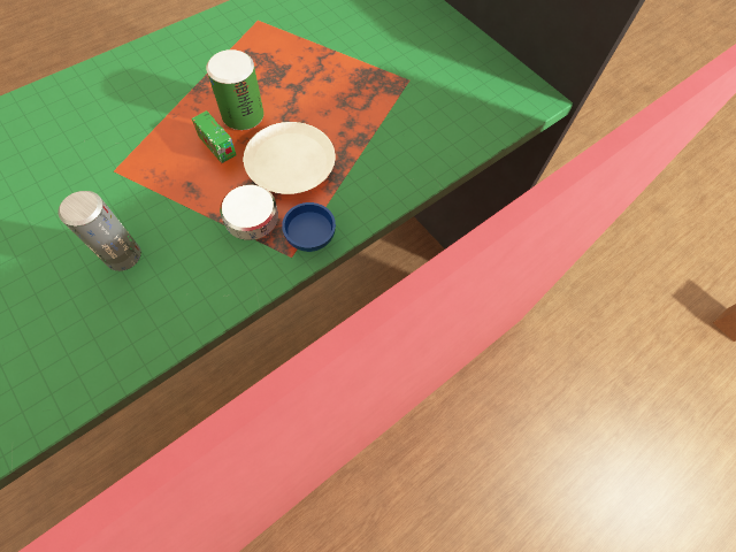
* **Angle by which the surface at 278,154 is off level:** 0°
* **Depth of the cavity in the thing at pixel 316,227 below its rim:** 17 mm
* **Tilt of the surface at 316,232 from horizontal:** 0°
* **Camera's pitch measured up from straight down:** 26°
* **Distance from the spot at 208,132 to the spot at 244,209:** 158 mm
